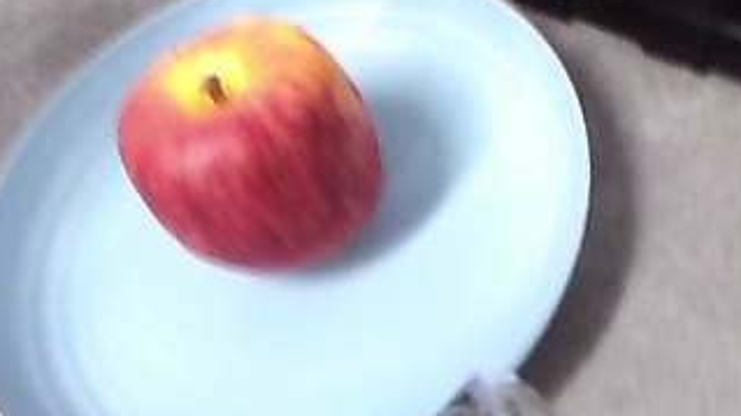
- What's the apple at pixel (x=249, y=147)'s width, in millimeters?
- It measures about 66 millimeters.
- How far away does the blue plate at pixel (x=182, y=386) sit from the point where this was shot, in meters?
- Its depth is about 0.316 meters.
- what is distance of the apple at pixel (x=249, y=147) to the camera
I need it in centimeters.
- About 27.9 centimeters.
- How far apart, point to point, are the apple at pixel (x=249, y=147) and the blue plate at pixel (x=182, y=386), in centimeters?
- Close to 8.4 centimeters.
